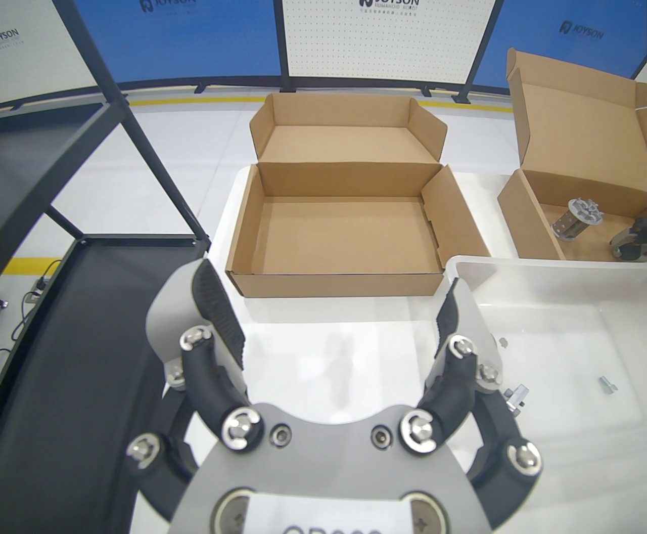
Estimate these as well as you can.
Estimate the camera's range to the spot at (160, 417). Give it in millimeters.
75 millimeters.
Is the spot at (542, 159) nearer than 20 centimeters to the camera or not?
No.
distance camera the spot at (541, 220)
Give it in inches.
12.9 inches.
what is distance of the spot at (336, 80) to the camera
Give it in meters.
1.642 meters.
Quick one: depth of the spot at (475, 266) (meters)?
0.258 meters.
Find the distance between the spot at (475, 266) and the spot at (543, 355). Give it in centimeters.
17.4 centimeters.
